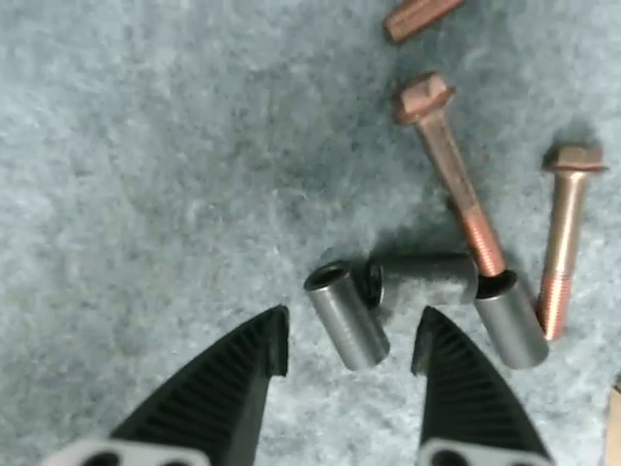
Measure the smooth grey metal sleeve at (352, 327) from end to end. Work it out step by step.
Real size ≈ 3.8 cm
Edges: (322, 267), (372, 365)
Apparent size = √((372 − 322)² + (365 − 267)²) = 110 px
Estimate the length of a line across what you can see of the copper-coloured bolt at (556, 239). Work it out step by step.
Real size ≈ 6.3 cm
Edges: (538, 312), (581, 147)
Apparent size = √((581 − 538)² + (312 − 147)²) = 171 px
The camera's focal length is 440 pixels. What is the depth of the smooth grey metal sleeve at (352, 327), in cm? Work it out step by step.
Depth = focal length × real size / apparent size = 440 × 3.8 / 110 = 15.2 cm
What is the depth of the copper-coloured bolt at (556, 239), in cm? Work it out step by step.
Depth = focal length × real size / apparent size = 440 × 6.3 / 171 = 16.2 cm
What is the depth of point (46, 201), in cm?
13.0
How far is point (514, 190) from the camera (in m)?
0.160
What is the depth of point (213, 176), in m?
0.138
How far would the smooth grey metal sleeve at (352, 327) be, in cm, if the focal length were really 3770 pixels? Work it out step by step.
Depth = focal length × real size / apparent size = 3770 × 3.8 / 110 = 130.2 cm
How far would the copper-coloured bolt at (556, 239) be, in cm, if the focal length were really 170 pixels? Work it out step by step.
Depth = focal length × real size / apparent size = 170 × 6.3 / 171 = 6.3 cm
